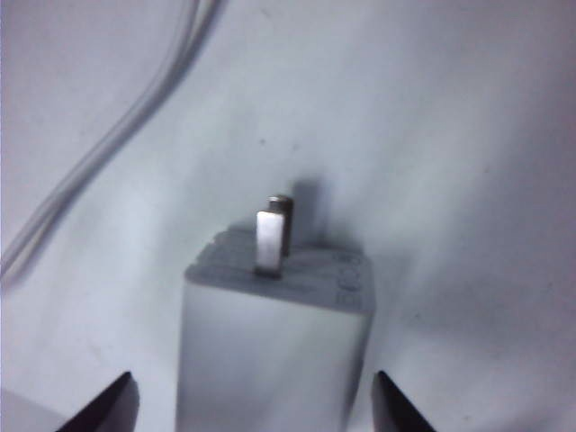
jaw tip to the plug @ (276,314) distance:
2 cm.
